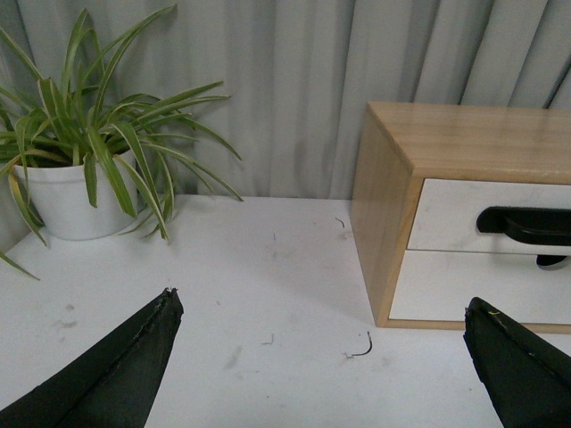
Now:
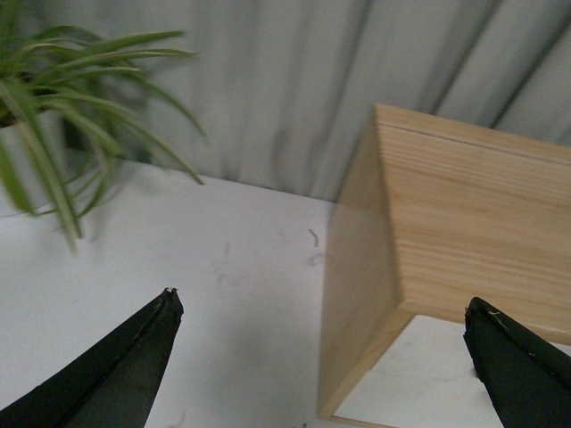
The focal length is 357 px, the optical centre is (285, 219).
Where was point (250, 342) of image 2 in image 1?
[310, 291]
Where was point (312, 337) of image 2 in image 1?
[358, 282]
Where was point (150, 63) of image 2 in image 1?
[198, 109]
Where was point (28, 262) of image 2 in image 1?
[125, 262]
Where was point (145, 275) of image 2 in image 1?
[216, 260]
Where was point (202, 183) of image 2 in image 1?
[242, 200]
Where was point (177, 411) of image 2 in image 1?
[266, 336]
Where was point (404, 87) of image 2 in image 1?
[385, 91]
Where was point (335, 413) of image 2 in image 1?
[390, 314]
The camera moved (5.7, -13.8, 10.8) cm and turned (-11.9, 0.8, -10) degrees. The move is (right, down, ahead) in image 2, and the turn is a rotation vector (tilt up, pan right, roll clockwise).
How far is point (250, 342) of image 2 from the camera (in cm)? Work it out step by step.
In image 1: (310, 291)
Lens distortion: small
With the camera's turn undone = (310, 291) rotated by (11.9, -0.8, 10) degrees = (298, 219)
Parallax in y = 219 - 342 = -123 px
Pixels from centre = 219 - 219 = 0 px
Depth = (focal length * move down - pixels from centre * move ahead) / parallax = (357 * (-13.8) - 0 * 10.8) / (-123) = (-4926.6 - 0) / (-123) = -4926.6 / (-123) = 40.1 cm
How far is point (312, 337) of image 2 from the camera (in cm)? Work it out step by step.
In image 1: (358, 282)
Lens distortion: small
With the camera's turn undone = (358, 282) rotated by (11.9, -0.8, 10) degrees = (346, 219)
Parallax in y = 219 - 337 = -118 px
Pixels from centre = 219 - 219 = 0 px
Depth = (focal length * move down - pixels from centre * move ahead) / parallax = (357 * (-13.8) - 0 * 10.8) / (-118) = (-4926.6 - 0) / (-118) = -4926.6 / (-118) = 41.8 cm
